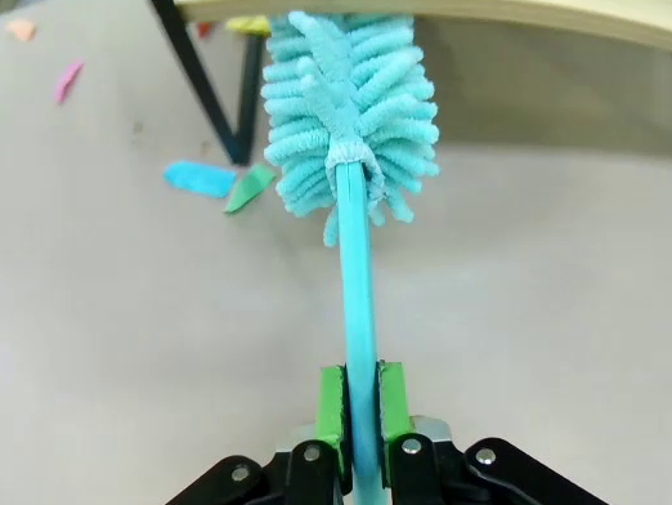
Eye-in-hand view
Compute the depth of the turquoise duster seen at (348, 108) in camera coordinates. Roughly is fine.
~158 millimetres

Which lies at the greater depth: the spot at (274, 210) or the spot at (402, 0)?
the spot at (274, 210)

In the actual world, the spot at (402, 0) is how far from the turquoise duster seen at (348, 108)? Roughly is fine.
~52 millimetres

